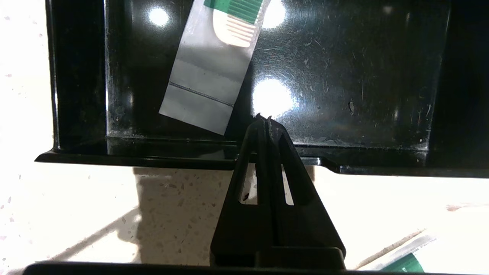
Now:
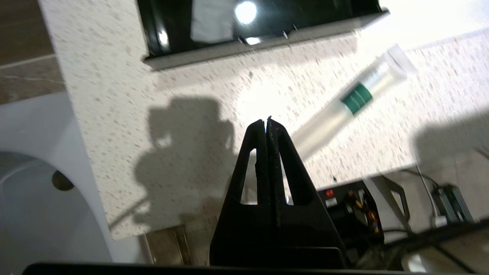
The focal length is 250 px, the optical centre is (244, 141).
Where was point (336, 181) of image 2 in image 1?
out of view
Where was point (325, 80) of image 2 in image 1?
[360, 230]
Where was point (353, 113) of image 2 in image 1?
out of view
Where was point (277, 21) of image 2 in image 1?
[311, 124]
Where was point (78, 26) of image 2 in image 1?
out of view
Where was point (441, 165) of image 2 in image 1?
hidden
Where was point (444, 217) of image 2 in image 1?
out of view
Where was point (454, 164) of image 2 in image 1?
hidden
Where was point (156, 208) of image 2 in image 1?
out of view
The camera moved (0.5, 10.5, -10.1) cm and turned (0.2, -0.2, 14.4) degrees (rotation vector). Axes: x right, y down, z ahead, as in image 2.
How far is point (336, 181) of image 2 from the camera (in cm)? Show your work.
In image 1: out of view, so can't triangulate
Depth by eye ≈ 27.3 cm
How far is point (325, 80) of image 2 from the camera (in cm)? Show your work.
In image 1: (360, 230)
Lens distortion: small
Without the rotation = (360, 230) rotated by (-0.2, 0.2, -14.4) degrees = (380, 199)
Disparity in y = 199 − 80 = 119 px
Pixels from centre = 199 − 141 = 58 px
Depth = (focal length × move down − pixels from centre × move ahead) ÷ disparity = (250 × 10.5 − 58 × (-10.1)) ÷ 119 = (2625 − (-585.8)) ÷ 119 = 3210.8 ÷ 119 = 27.0 cm
